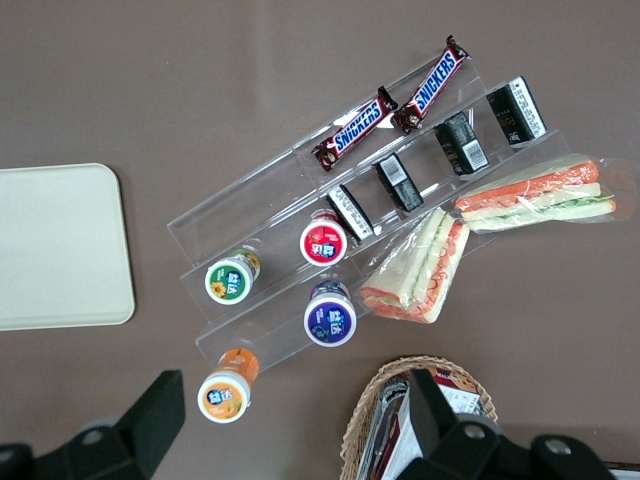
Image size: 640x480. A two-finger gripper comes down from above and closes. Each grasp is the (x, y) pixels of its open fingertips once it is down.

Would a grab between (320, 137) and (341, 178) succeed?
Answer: No

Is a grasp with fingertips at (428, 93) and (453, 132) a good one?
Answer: No

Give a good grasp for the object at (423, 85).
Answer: [[374, 88], [409, 138]]

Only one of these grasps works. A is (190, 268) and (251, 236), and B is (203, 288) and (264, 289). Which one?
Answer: B

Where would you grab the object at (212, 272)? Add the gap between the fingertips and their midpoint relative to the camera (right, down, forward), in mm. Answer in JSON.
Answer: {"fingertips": [[214, 254], [254, 297]], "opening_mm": 75, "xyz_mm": [-114, 45, 490]}

